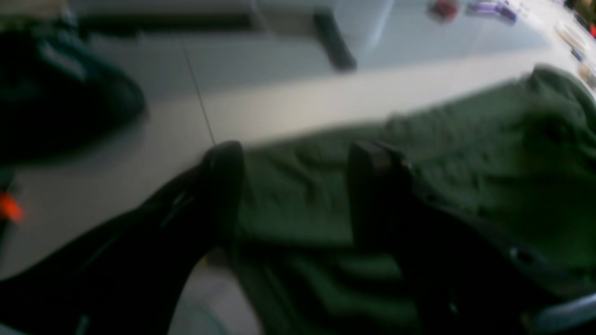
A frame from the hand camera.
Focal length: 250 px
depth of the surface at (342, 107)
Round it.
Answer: Its depth is about 30 centimetres.
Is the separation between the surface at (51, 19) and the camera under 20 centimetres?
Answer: No
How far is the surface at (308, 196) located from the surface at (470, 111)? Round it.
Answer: ~27 centimetres
